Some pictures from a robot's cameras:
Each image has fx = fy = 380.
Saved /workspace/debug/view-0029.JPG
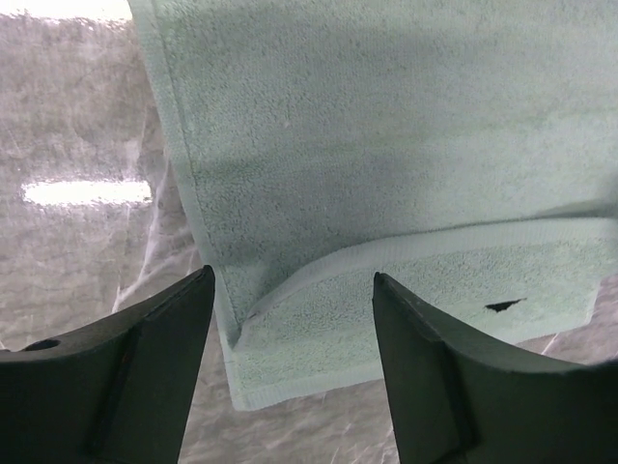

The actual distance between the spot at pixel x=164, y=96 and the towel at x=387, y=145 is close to 0.100 meters.
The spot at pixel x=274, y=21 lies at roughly 0.147 meters from the camera.
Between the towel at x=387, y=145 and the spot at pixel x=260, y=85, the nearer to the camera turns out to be the spot at pixel x=260, y=85.
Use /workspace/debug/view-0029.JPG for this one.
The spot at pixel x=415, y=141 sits 0.182 meters from the camera.
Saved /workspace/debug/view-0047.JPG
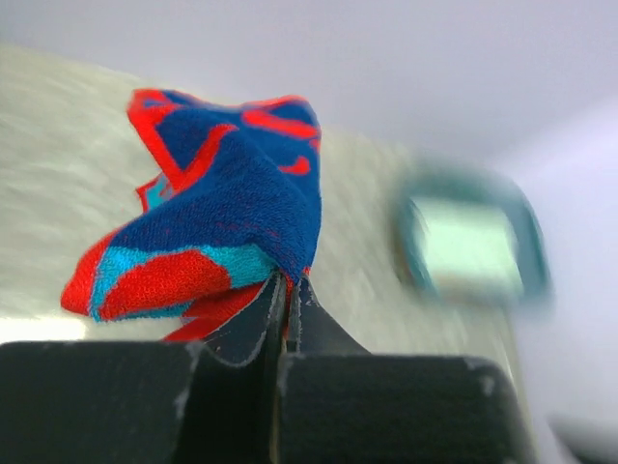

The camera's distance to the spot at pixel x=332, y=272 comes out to 0.592 meters.
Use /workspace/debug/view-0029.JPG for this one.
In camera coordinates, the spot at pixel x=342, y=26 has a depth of 0.153 meters.
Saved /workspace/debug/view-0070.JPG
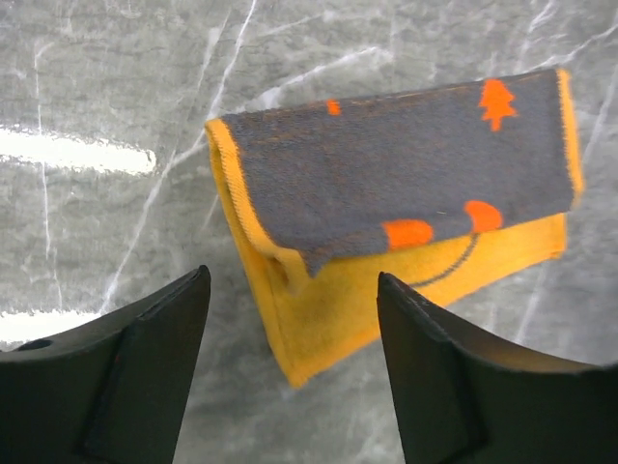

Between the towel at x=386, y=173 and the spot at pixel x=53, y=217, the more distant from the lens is the towel at x=386, y=173.
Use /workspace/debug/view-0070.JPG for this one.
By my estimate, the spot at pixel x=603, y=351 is 0.339 meters from the camera.
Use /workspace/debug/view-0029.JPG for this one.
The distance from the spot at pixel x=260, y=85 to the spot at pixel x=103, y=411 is 0.128 meters.
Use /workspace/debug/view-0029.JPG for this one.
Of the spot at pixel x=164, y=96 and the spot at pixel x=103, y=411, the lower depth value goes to the spot at pixel x=103, y=411.
